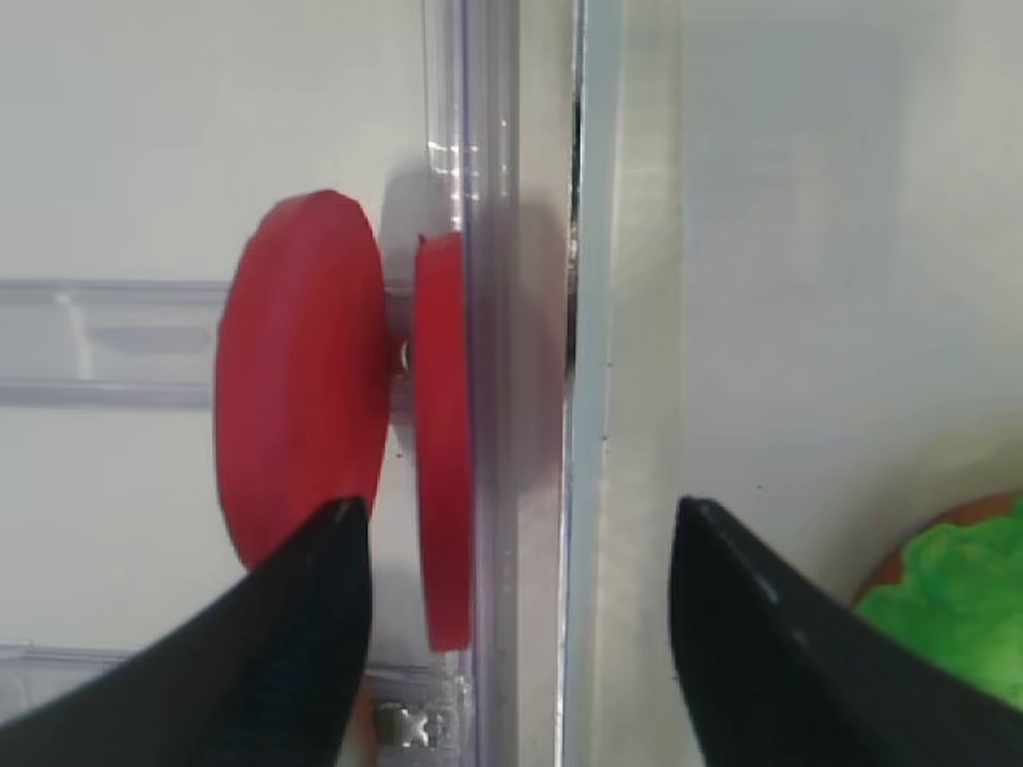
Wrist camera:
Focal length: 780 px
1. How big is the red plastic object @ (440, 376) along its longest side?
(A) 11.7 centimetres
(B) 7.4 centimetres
(B)
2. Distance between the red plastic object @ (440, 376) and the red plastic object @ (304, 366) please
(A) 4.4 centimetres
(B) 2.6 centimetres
(B)
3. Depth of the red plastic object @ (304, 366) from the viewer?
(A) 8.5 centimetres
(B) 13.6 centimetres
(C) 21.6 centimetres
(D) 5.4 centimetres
(B)
